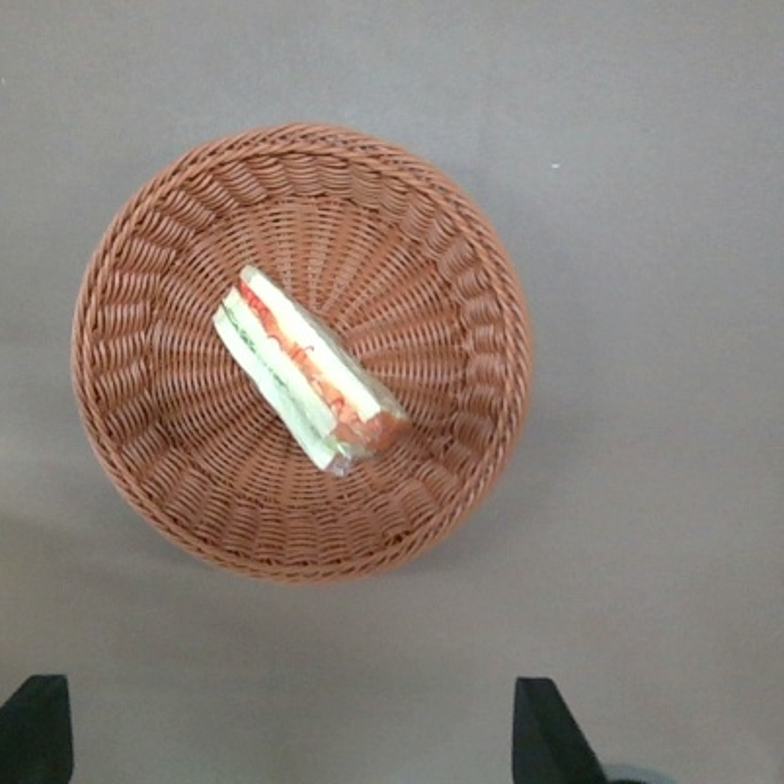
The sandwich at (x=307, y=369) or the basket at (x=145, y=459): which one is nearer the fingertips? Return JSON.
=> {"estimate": "sandwich"}
